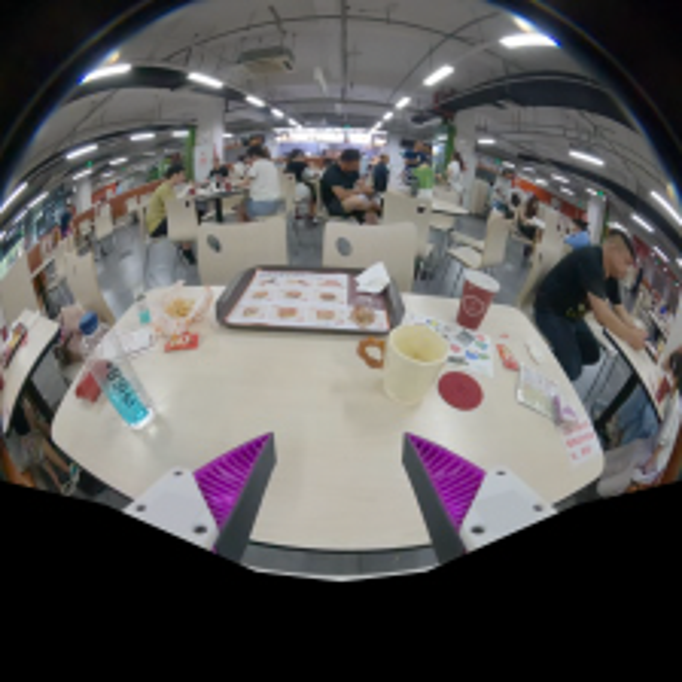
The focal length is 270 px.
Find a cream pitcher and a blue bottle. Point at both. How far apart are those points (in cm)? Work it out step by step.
Cream pitcher: at (412, 360), depth ~ 34.7 cm
Blue bottle: at (123, 391), depth ~ 27.5 cm
Difference across the image ~ 41.1 cm
Depth difference = 34.7 - 27.5 = 7.2 cm
Total distance = sqrt(difference across the image**2 + depth difference**2) = sqrt(41.1**2 + 7.2**2) = 41.7 cm
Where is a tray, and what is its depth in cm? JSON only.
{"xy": [305, 296], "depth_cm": 64.2}
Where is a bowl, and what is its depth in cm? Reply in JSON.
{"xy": [178, 312], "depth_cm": 51.4}
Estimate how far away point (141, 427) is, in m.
0.320
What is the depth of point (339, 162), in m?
2.285
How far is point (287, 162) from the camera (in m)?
3.139
